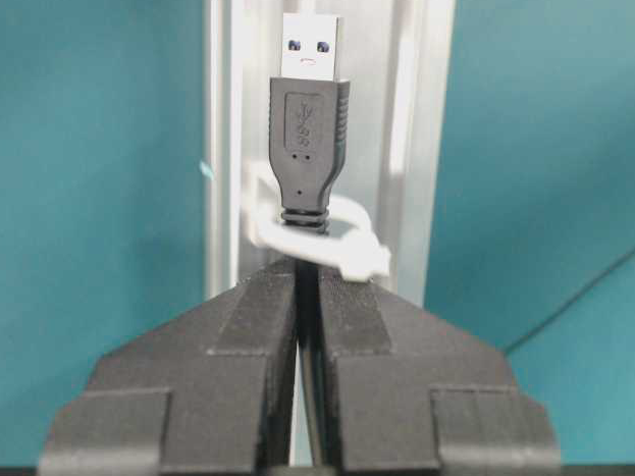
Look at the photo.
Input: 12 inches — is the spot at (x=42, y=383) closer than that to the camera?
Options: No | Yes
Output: Yes
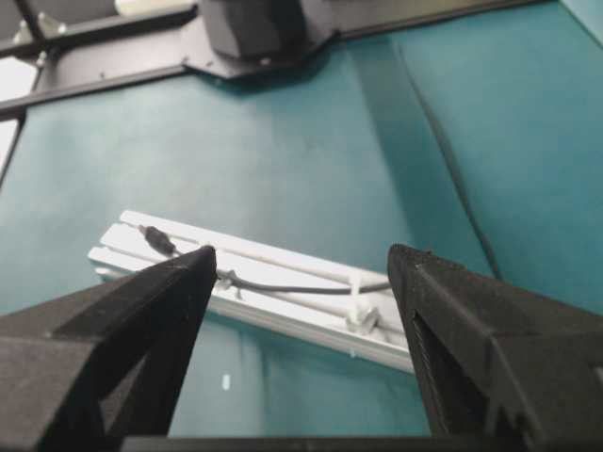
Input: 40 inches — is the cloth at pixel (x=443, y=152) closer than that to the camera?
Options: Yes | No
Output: Yes
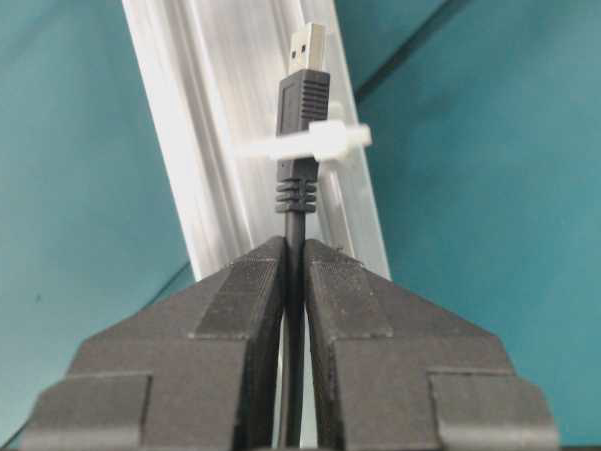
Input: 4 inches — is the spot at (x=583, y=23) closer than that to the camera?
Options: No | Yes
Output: No
